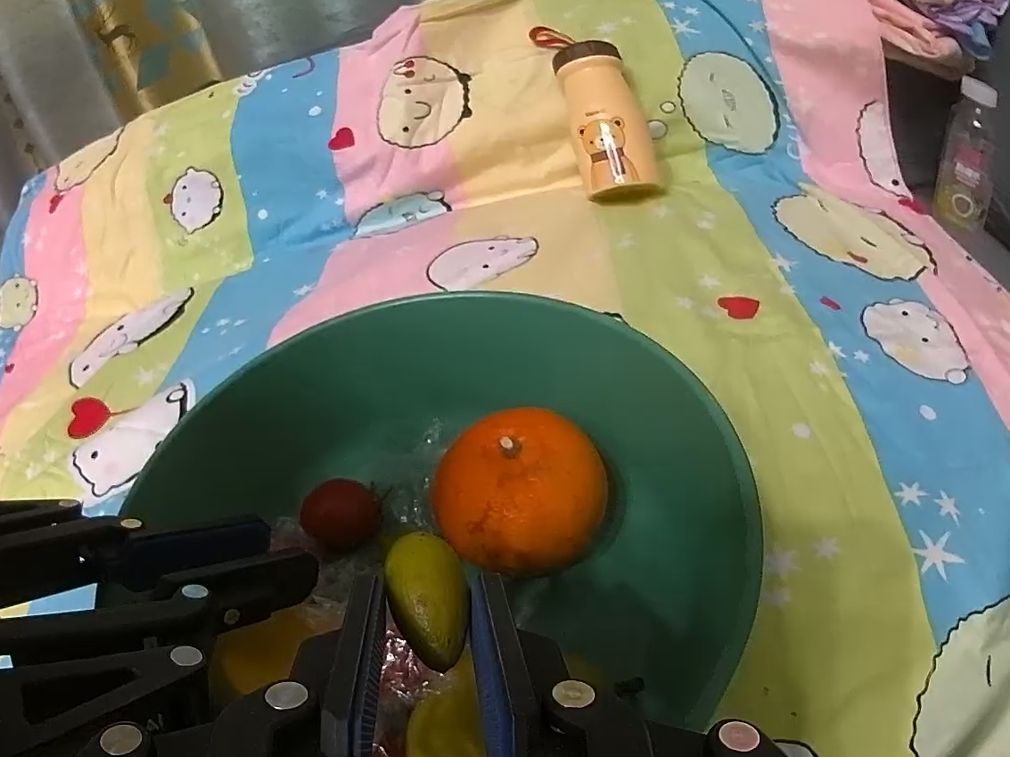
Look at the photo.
[request] The small red fruit @ (338, 513) is fixed in place. Closer to the camera or farther from it: which way does the yellow fruit @ (427, 588) have to go to reach it?
[reply] farther
[request] Does the green bowl @ (660, 604) have to shift right or left so it's in the horizontal middle of the photo?
[reply] left
[request] Is the small red fruit @ (338, 513) thinner than 0.02 m in width?
[reply] Nope.
[request] Answer right or left: where is the yellow fruit @ (427, 588) relative to the green bowl @ (660, 604) in the photo?
[reply] left
